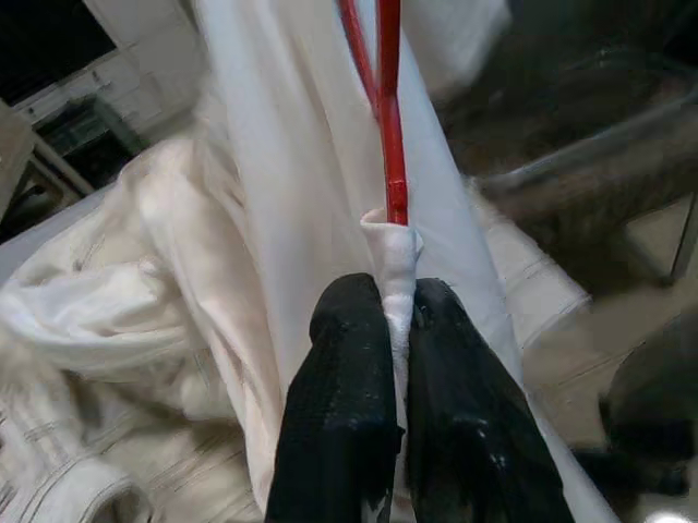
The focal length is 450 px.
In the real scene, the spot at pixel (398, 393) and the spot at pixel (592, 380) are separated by 101.0 cm, point to point.
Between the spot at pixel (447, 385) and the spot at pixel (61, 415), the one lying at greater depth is the spot at pixel (61, 415).
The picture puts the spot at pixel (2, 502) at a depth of 19.8 cm.
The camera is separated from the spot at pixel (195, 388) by 24.7 cm.
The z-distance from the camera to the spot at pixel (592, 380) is 91.9 cm.
